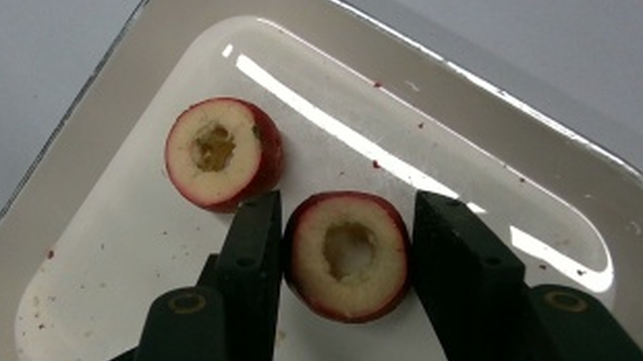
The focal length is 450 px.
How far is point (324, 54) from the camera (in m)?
0.13
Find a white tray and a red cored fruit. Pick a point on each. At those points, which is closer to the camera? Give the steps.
White tray: at (235, 32), depth ~ 13.5 cm
Red cored fruit: at (225, 148), depth ~ 11.3 cm
Compare the depths: 11.3 < 13.5
Closer: red cored fruit
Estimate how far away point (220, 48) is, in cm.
13.6
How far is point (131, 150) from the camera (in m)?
0.14
